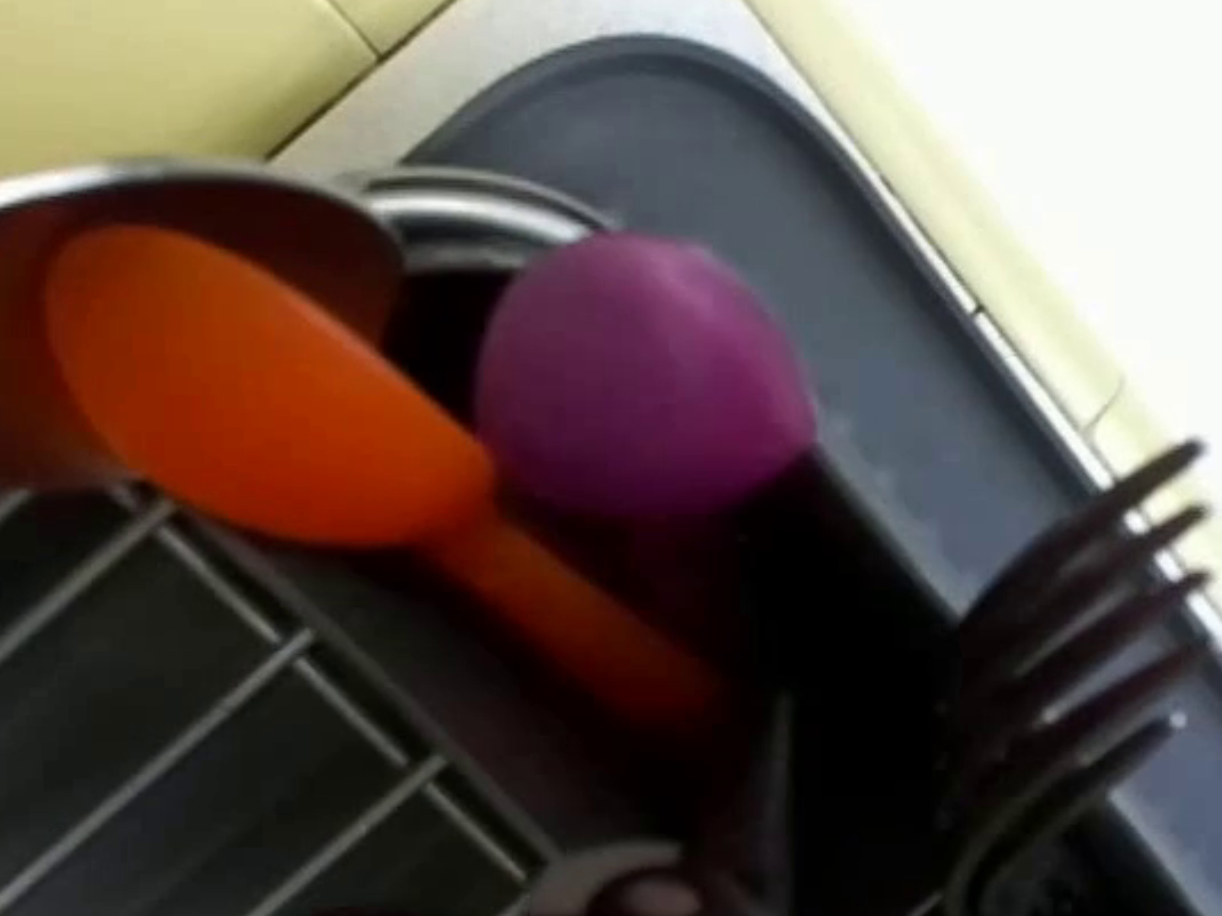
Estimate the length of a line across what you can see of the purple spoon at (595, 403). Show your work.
Real size ≈ 3.0 cm
Edges: (494, 454), (770, 316)
Size in pixels = √((770 - 494)² + (454 - 316)²) = 309 px
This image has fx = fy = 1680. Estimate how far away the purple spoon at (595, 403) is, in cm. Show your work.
Distance from the camera = focal length · real size / size in pixels = 1680 · 3.0 / 309 = 16.3 cm
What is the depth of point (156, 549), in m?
0.273
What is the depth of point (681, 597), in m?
0.211
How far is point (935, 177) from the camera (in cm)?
34.0
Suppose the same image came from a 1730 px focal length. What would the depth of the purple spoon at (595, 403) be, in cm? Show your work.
Distance from the camera = focal length · real size / size in pixels = 1730 · 3.0 / 309 = 16.8 cm
